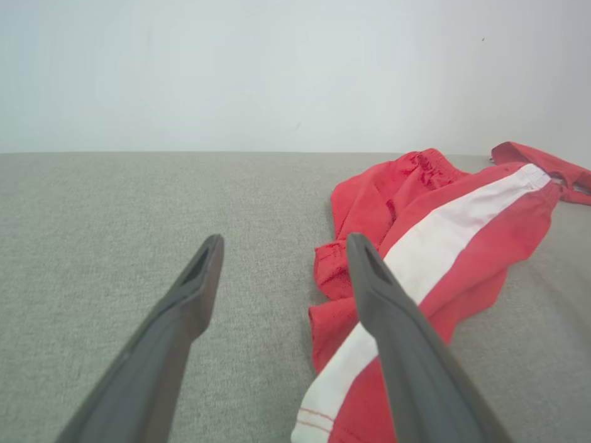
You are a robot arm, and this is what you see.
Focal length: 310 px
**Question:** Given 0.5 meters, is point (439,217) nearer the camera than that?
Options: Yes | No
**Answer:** Yes

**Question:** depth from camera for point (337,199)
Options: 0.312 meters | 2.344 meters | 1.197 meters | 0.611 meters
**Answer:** 0.312 meters

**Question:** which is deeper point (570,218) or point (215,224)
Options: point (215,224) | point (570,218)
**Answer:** point (570,218)

